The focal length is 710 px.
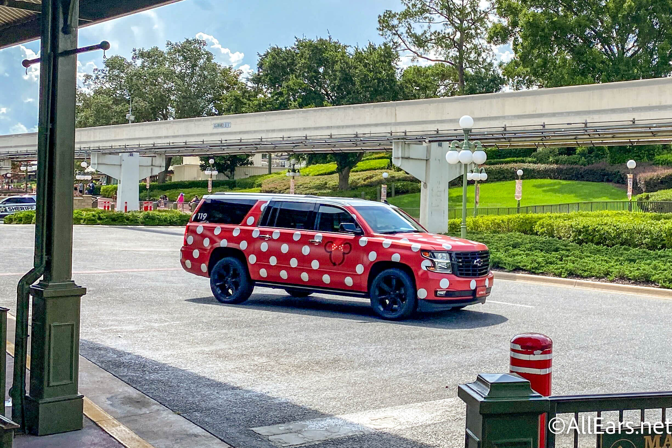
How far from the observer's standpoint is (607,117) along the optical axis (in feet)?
105

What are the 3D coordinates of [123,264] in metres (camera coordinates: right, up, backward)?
(-5.84, -1.11, -19.39)

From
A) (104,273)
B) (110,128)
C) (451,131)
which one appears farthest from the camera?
(110,128)

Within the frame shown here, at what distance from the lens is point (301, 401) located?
6.86 metres

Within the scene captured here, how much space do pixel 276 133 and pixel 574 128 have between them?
799 inches

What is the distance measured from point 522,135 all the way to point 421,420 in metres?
28.2

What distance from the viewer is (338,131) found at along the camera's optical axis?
42.5m

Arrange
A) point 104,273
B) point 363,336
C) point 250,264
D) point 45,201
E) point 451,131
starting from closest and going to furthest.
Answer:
point 45,201 → point 363,336 → point 250,264 → point 104,273 → point 451,131

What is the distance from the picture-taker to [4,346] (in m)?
5.11

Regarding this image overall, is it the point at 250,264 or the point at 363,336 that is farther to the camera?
the point at 250,264

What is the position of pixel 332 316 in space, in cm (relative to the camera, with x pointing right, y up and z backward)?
(-7, -156, -1200)

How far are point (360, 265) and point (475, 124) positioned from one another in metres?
25.5

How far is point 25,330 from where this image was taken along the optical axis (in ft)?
18.5

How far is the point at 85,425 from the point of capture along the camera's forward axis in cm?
572

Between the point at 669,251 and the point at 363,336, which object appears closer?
the point at 363,336

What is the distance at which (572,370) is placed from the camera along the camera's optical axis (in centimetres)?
824

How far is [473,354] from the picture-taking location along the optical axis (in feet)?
29.5

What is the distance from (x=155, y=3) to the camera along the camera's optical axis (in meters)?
7.15

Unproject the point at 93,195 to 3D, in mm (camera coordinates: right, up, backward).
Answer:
(-25510, 2953, -74188)

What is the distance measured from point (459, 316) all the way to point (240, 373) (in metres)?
5.32

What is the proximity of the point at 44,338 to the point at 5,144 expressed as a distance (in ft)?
232

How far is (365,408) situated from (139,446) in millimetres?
2211
